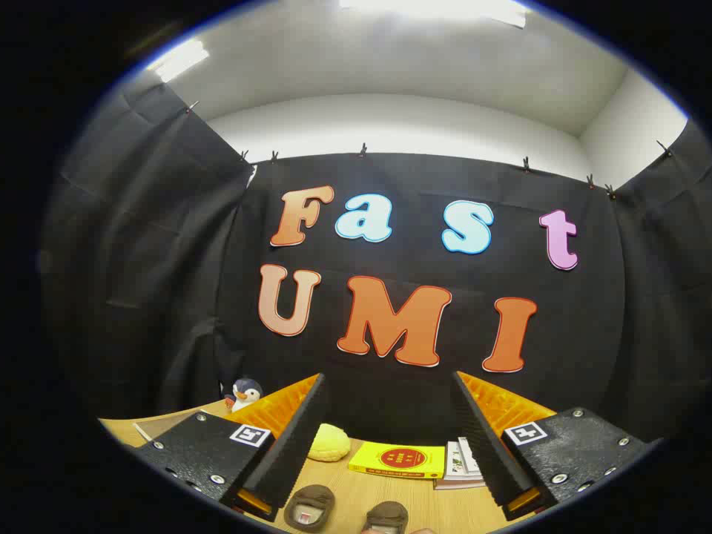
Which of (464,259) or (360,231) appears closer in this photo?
(464,259)

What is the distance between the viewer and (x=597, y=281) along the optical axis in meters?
0.606

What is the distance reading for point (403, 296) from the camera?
0.839 m

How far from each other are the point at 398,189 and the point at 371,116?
87.1 centimetres

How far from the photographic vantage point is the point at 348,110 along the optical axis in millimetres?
1431

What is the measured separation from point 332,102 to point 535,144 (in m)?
1.547

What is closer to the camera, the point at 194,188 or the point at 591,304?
the point at 591,304

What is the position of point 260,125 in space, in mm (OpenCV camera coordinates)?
(-885, -1395, 1658)

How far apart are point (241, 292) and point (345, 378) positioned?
0.680 meters

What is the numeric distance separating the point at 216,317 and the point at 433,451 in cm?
114.8

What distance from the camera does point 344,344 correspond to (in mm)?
854

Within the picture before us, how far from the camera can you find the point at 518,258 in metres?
0.748

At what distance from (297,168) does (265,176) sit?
0.232m

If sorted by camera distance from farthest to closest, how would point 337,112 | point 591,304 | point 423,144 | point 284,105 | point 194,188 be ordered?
point 284,105
point 337,112
point 423,144
point 194,188
point 591,304

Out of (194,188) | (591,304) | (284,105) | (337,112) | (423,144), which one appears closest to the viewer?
(591,304)

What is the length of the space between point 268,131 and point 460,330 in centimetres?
203.1

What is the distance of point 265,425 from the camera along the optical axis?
83 millimetres

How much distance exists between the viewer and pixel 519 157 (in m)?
0.968

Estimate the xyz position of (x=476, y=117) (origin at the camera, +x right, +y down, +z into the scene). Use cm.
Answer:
(76.7, -120.9, 122.1)

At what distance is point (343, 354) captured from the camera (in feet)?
2.773

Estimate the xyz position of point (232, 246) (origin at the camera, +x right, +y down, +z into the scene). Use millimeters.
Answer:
(-664, -128, 1183)

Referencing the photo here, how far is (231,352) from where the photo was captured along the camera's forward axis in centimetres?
102.3

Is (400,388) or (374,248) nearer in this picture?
(400,388)
